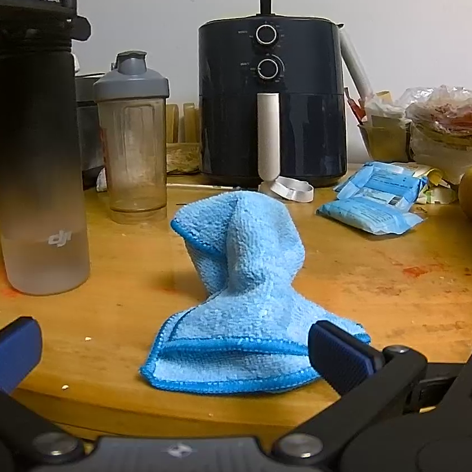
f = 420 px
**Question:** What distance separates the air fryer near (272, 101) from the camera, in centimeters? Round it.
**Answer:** 58 centimeters

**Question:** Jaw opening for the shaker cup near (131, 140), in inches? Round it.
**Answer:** 3 inches

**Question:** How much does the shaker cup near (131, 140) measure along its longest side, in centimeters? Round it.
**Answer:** 20 centimeters

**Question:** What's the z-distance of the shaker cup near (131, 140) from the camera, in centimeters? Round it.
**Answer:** 49 centimeters

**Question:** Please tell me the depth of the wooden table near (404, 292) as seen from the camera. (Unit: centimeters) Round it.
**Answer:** 29 centimeters

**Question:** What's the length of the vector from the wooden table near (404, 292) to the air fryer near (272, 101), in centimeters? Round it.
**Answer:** 38 centimeters

